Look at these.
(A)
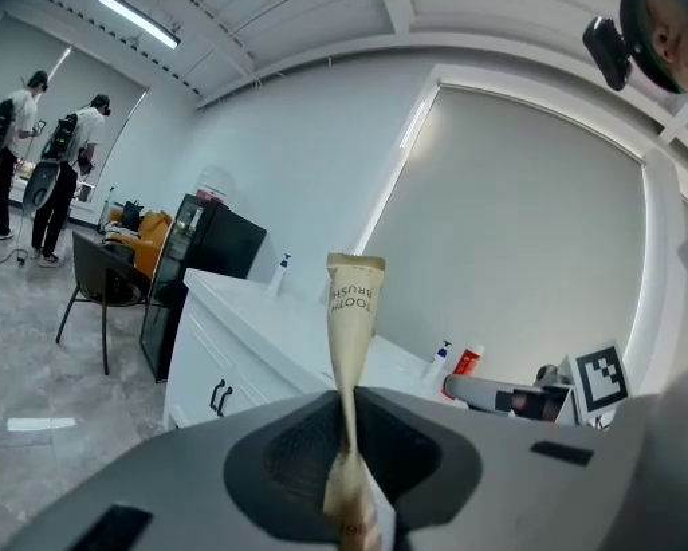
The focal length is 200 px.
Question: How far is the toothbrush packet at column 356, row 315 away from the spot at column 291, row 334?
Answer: ~56 cm.

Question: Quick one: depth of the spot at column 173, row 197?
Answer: ~201 cm.

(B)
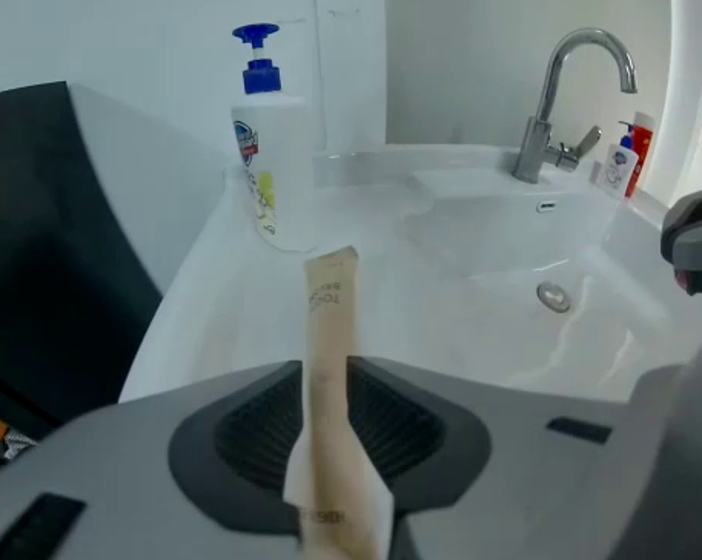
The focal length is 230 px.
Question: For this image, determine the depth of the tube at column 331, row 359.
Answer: ~15 cm.

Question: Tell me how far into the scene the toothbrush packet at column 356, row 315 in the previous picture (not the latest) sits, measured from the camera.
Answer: ~11 cm.

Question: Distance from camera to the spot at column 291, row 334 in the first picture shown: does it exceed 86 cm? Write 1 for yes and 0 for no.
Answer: 0

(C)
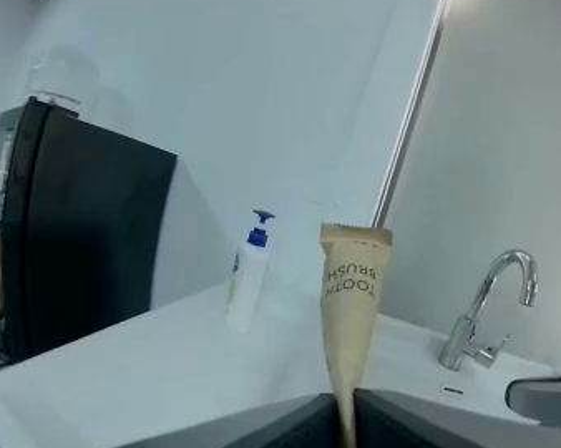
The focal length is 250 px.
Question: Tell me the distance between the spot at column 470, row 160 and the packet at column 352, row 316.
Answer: ~70 cm.

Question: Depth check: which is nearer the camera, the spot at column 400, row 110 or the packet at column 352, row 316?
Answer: The packet at column 352, row 316.

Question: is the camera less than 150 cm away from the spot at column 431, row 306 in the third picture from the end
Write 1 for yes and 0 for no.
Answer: 1

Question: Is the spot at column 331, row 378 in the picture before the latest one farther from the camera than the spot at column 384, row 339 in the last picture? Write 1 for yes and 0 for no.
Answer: 0

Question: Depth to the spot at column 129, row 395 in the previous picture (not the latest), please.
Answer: ~11 cm.

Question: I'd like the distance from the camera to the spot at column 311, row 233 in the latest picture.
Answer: ~54 cm.

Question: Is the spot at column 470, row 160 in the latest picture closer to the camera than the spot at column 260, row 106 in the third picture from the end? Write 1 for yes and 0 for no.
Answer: 1

